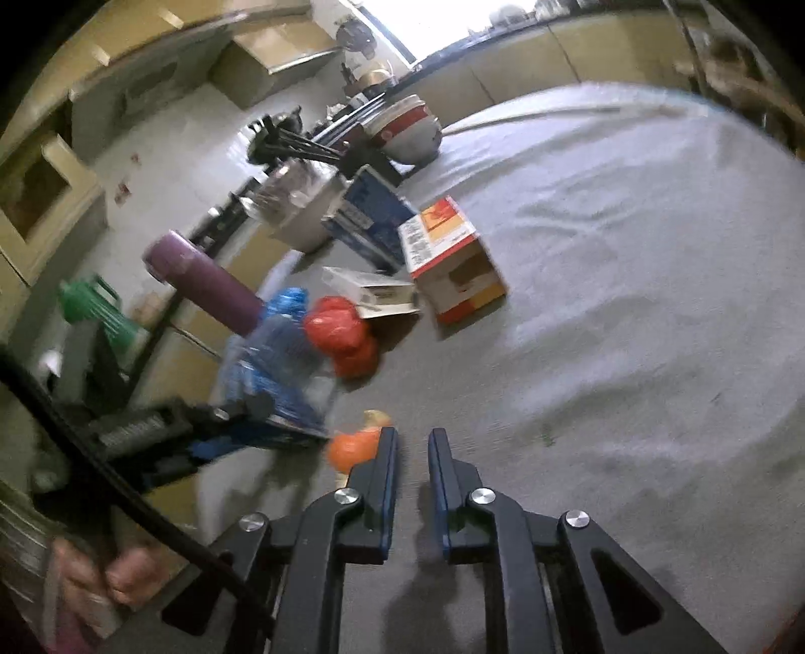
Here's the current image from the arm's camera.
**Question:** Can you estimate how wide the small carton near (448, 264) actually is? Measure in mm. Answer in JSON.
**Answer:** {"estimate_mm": 44}

